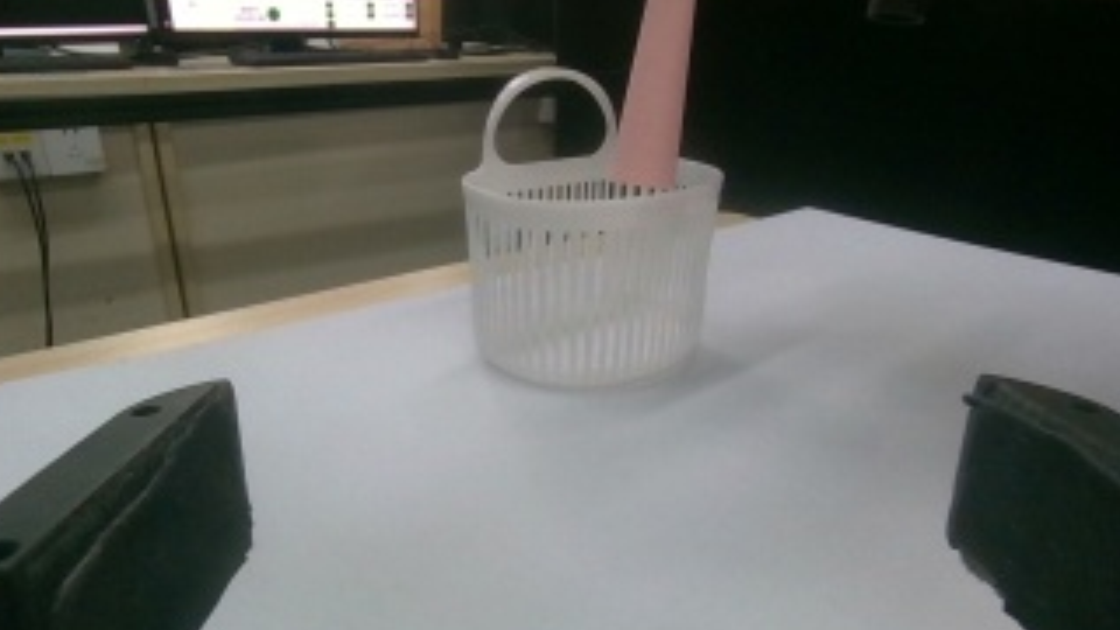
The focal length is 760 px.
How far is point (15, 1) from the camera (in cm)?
143.3
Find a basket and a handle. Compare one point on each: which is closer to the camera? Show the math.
Basket: at (589, 246), depth ≈ 33.3 cm
Handle: at (551, 71), depth ≈ 38.4 cm
Comparison: 33.3 < 38.4
Closer to the camera: basket
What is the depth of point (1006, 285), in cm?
51.1
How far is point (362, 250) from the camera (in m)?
1.625
